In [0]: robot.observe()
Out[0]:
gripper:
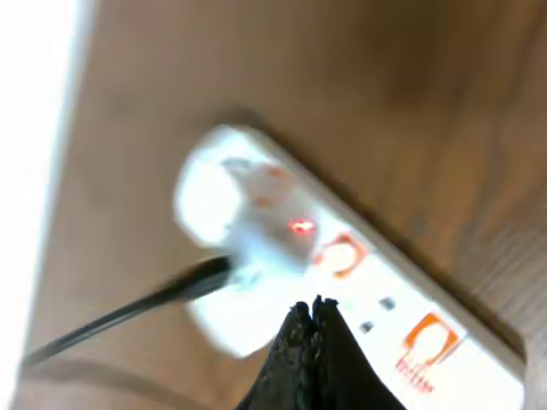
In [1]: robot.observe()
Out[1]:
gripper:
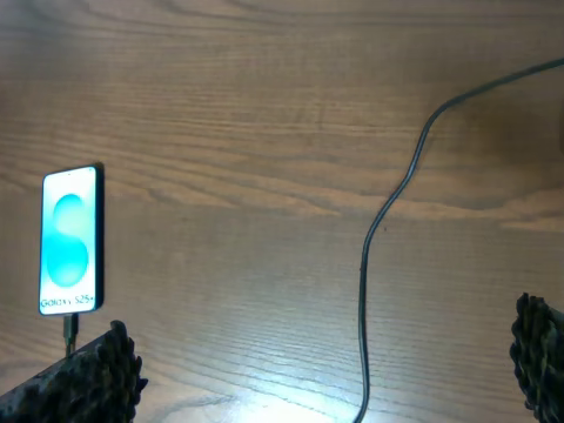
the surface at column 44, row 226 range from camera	0.44 m.
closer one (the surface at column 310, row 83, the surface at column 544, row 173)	The surface at column 544, row 173.
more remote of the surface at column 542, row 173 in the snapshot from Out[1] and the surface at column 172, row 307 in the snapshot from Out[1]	The surface at column 172, row 307 in the snapshot from Out[1].
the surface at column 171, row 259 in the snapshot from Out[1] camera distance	0.40 m.
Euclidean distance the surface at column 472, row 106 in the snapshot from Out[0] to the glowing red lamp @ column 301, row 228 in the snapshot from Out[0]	0.09 m.
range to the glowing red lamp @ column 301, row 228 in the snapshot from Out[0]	0.18 m.
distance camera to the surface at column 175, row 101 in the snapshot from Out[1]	0.43 m.
